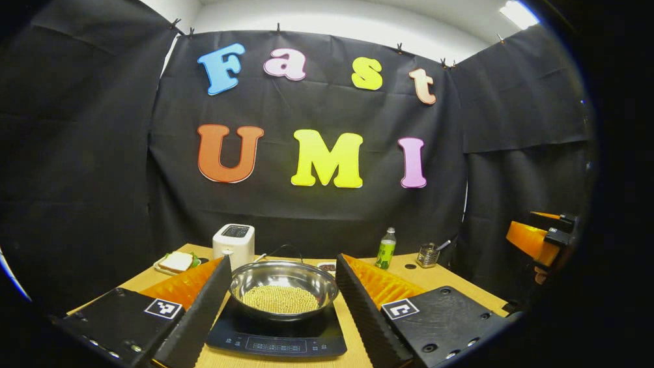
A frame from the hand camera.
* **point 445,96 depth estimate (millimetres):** 1057
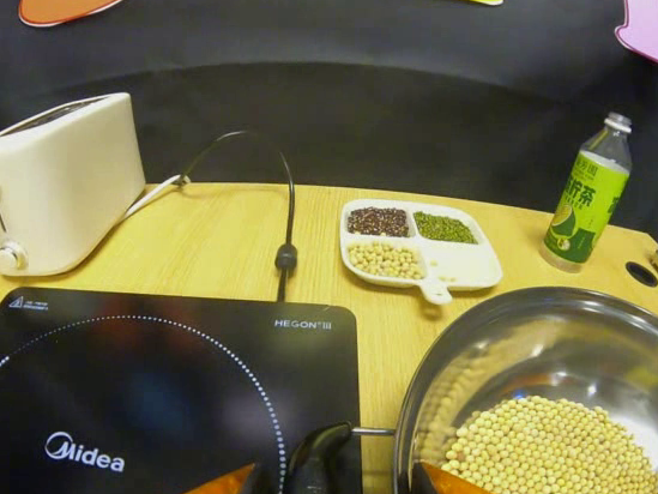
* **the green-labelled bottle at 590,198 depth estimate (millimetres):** 291
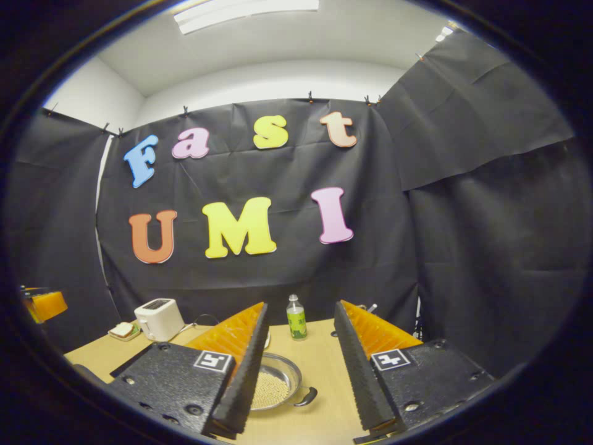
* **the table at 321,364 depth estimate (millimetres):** 445
